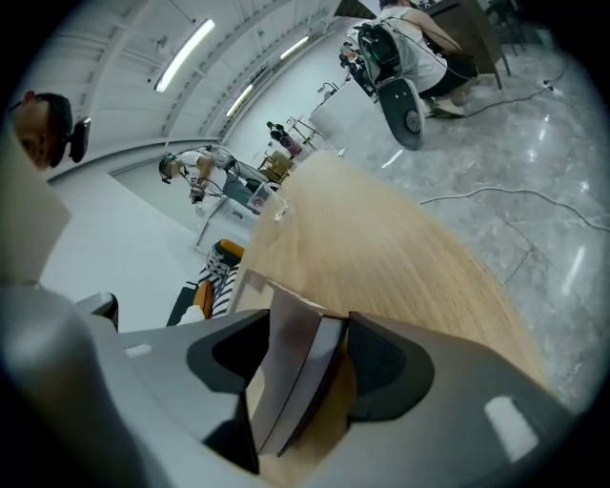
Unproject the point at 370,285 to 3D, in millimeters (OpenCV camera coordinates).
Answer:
(57, 38, 119)

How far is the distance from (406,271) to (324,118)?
2.92 m

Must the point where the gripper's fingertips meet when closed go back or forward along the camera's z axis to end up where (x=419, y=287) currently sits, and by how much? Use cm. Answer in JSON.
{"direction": "back", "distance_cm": 1.9}

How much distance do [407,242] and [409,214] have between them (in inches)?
1.20

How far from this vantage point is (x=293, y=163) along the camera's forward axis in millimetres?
3710

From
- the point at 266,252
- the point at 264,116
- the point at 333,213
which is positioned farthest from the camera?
the point at 264,116

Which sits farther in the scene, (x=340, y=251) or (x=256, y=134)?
(x=256, y=134)

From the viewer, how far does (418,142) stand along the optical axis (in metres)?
0.69

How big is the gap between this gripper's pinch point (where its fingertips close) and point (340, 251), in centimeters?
8.9

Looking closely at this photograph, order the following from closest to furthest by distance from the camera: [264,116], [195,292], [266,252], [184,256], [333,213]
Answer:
1. [333,213]
2. [266,252]
3. [195,292]
4. [184,256]
5. [264,116]

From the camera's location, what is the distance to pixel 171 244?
1153mm

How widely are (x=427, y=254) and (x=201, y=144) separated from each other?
5.01 m

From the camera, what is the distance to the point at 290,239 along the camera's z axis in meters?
0.29

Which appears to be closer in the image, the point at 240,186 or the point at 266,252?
the point at 266,252

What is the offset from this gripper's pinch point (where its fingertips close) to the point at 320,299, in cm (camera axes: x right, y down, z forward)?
(2.3, 1.0, 4.6)

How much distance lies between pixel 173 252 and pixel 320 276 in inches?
63.68

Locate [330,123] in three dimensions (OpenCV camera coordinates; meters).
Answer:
(0.415, -2.018, 2.067)

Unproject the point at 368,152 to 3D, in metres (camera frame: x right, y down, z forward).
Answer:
(0.554, -0.798, 1.118)

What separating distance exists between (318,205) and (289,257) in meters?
0.11

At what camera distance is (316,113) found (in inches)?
81.72

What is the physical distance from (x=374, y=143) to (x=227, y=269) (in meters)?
1.61

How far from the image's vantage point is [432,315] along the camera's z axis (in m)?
0.07

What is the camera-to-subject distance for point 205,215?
118.6 cm

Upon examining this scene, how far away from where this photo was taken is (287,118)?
148.21 inches

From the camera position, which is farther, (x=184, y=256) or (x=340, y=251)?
(x=184, y=256)

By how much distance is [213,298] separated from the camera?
925 millimetres

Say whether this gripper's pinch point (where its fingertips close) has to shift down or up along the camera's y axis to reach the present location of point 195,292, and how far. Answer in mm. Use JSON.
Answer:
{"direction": "down", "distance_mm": 359}
